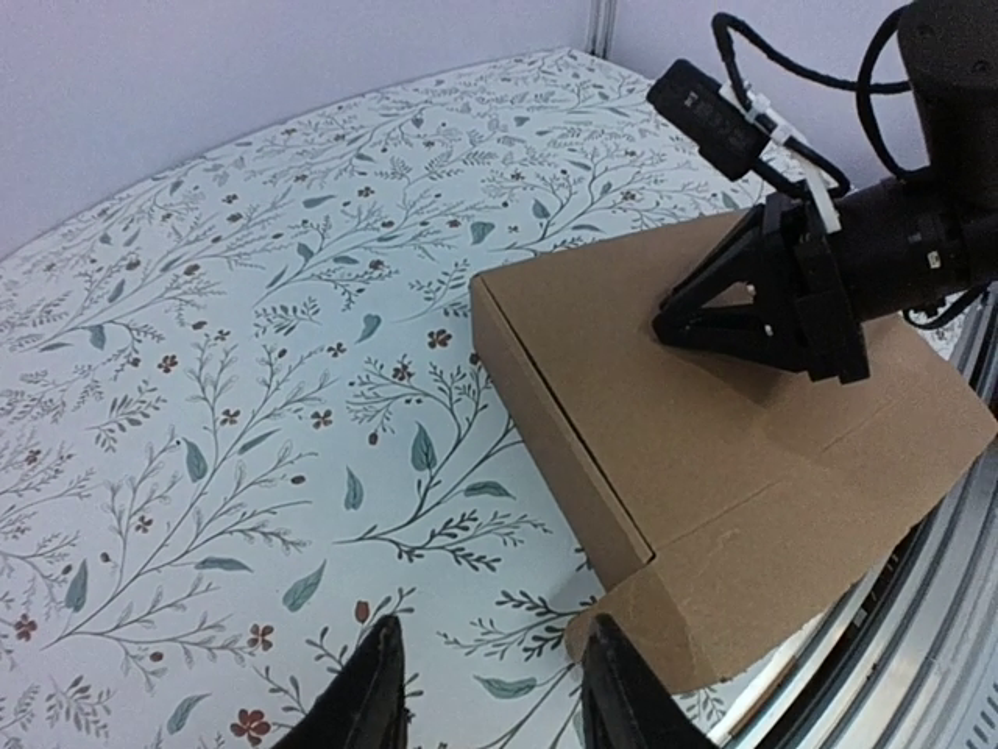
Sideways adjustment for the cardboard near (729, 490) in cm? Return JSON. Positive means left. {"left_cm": -10.0}
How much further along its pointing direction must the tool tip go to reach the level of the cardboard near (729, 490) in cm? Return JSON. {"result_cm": 10.7}
